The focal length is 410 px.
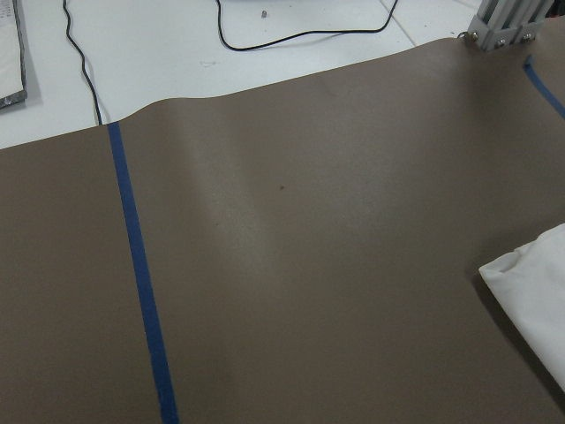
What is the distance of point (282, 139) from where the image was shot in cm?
36.3

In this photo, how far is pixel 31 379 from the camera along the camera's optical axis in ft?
0.85

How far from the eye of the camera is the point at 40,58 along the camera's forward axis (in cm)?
56.8

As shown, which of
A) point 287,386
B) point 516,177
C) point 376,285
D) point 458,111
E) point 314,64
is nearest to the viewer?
point 287,386

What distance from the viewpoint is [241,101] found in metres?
0.39

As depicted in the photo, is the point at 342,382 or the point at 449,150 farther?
the point at 449,150

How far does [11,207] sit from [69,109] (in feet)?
0.79

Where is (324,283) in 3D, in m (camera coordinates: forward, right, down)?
(0.295, 0.030, 0.050)

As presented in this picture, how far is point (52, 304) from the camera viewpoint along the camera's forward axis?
0.28m

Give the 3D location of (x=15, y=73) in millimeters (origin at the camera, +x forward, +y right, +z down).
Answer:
(545, -357, -188)

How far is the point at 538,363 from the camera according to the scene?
269 millimetres

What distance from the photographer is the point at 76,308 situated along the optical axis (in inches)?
11.15

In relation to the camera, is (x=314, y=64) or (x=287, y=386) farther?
(x=314, y=64)

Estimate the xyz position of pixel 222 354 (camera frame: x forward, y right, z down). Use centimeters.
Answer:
(26.9, -3.9, 9.2)

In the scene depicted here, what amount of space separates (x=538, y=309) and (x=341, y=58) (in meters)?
0.42

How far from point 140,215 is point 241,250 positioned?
0.09 metres

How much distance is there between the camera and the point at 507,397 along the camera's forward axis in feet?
0.84

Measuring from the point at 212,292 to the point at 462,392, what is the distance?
17.6cm

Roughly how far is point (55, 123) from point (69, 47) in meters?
0.14

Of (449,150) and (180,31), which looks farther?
(180,31)

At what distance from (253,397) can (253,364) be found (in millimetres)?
20

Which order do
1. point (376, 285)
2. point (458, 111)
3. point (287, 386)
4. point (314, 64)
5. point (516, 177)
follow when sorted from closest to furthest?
point (287, 386) → point (376, 285) → point (516, 177) → point (458, 111) → point (314, 64)

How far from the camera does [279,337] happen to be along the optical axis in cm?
27.5
